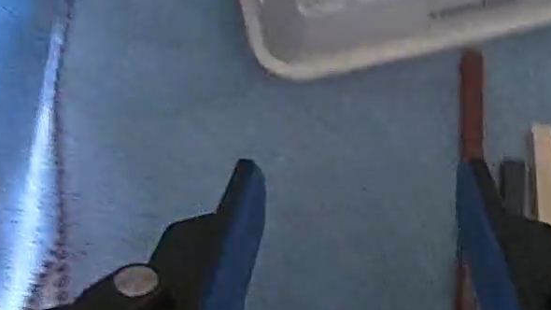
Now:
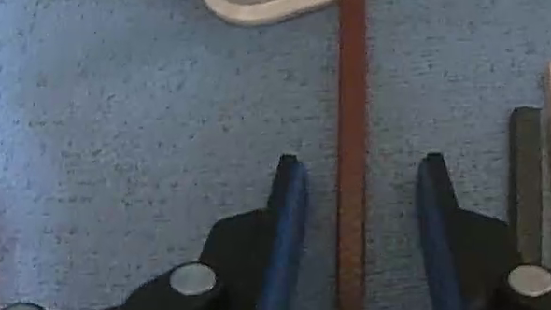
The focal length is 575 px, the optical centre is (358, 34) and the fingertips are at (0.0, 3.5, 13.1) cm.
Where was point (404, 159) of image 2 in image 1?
[415, 197]
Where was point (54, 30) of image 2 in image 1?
[131, 69]
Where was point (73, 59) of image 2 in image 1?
[147, 95]
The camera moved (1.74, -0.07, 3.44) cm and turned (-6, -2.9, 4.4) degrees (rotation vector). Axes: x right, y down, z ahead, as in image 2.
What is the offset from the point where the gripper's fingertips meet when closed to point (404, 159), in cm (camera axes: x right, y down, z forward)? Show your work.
Same point in image 1: (415, 197)
Lens distortion: small
Without the rotation = (415, 197) rotated by (6, 2.9, -4.4) degrees = (453, 129)
Parallax in x = 453 − 404 = 49 px
Pixels from centre = 453 − 358 = 95 px
Depth = (focal length × move right − pixels from centre × move ahead) / parallax = (575 × 1.74 − 95 × 3.44) / 49 = (1000.5 − 326.8) / 49 = 673.7 / 49 = 13.7 cm
Right of the camera = (x − centre x) × depth / focal length = (404 − 358) × 13.7 / 575 = 1.1 cm
Down from the camera = (y − centre y) × depth / focal length = (159 − 34) × 13.7 / 575 = 3.0 cm
From the fingertips = (right, down, depth) − fingertips = (1.1, 3.0, 13.7) − (0.0, 3.5, 13.1) = (1.1, -0.5, 0.6) cm
Between the fingers? maybe
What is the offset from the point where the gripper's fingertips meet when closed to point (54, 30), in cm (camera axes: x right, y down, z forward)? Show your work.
Same point in image 1: (131, 69)
Lens distortion: too large to triangulate
Estimated depth ≈ 13.6 cm
Right of the camera ≈ -8.0 cm
Down from the camera ≈ -0.1 cm
From the fingertips = (right, down, depth) − fingertips = (-8.0, -0.1, 13.6) − (0.0, 3.5, 13.1) = (-8.0, -3.6, 0.5) cm
Between the fingers? no
